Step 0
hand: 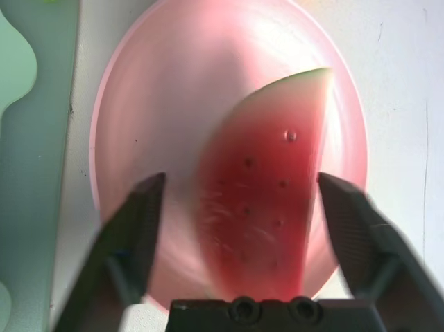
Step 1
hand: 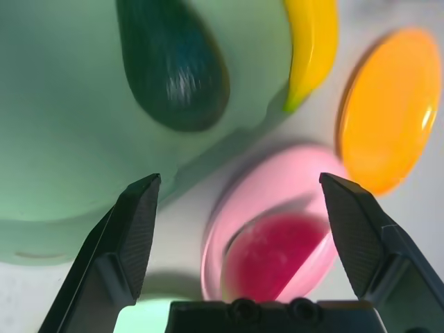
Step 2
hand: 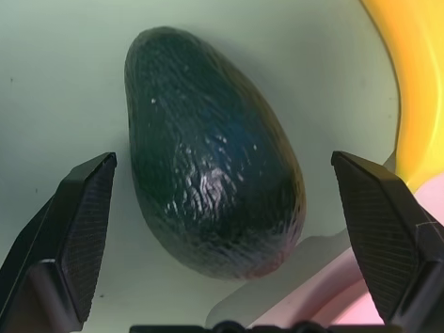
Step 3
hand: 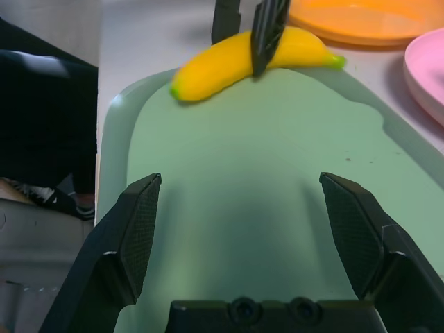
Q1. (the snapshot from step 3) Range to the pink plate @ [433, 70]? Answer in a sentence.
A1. The distance between the lens and the pink plate @ [433, 70] is 23.3 cm.

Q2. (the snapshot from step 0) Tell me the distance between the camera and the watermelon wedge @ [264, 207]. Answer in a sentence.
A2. The picture puts the watermelon wedge @ [264, 207] at a depth of 12.3 cm.

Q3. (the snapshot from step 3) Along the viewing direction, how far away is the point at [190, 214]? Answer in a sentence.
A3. Seen from the camera, the point at [190, 214] lies at a depth of 15.1 cm.

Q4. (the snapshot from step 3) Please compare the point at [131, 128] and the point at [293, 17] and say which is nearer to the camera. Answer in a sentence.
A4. The point at [131, 128] and the point at [293, 17] differ in depth, and the closer of them is the point at [131, 128].

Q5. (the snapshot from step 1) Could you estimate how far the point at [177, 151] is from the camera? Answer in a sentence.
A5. Measured from the camera, the point at [177, 151] is 19.8 cm away.

